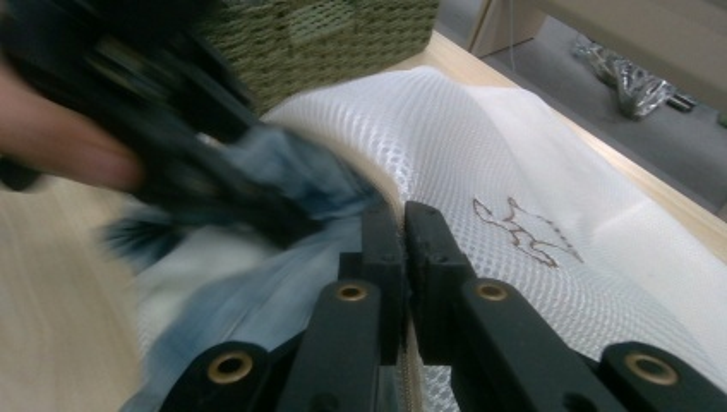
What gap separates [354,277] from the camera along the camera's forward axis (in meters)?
0.08

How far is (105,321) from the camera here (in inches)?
9.10

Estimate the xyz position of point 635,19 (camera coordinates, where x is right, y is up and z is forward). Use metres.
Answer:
(0.920, 0.628, 1.250)

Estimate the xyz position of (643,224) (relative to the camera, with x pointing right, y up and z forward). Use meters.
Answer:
(0.248, -0.016, 0.326)

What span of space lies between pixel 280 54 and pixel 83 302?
0.24 m

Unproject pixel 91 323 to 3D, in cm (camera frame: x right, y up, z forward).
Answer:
(-16.8, -7.3, 22.9)

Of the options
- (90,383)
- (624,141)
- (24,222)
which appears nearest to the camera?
(90,383)

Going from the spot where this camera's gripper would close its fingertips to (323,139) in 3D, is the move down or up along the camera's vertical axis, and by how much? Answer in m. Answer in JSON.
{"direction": "up", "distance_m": 0.035}

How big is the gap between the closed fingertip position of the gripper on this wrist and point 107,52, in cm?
11.4

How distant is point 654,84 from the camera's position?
1677 mm

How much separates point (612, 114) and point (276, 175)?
2.05 m

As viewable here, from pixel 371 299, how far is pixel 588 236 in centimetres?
30.5

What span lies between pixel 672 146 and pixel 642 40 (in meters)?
0.68

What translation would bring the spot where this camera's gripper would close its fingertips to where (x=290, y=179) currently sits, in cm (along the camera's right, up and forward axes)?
(-4.1, 1.8, 5.5)

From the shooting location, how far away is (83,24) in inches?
4.82

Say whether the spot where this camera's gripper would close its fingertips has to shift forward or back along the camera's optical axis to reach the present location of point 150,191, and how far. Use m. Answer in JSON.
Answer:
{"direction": "forward", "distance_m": 0.030}

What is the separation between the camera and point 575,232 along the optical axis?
0.31 metres

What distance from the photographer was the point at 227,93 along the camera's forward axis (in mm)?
188

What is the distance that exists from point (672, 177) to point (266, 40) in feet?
6.12

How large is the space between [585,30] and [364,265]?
65.58 inches

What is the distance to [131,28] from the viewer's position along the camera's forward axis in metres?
0.12

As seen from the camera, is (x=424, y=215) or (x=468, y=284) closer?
(x=468, y=284)

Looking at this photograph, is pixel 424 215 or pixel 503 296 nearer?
pixel 503 296

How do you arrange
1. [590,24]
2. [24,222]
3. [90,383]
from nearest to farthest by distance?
[90,383]
[24,222]
[590,24]

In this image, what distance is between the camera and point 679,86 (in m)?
1.26

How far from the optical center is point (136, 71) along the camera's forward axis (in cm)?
13.2

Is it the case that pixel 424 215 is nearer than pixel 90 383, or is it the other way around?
pixel 424 215
